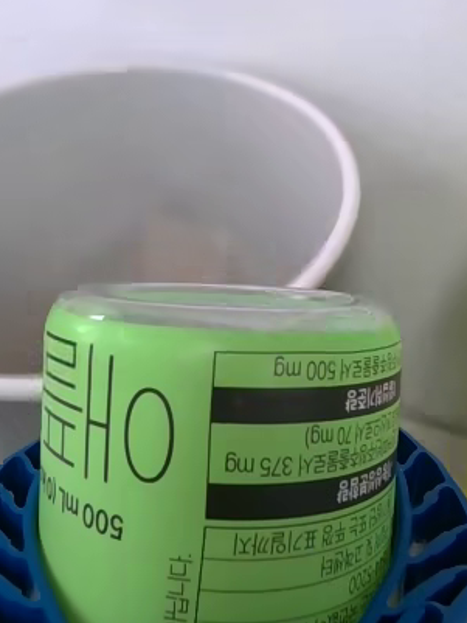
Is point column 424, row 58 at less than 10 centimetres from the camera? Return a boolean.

False

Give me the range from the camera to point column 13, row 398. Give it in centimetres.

Approx. 17.0 centimetres

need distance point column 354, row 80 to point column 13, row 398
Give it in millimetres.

Approx. 200 millimetres

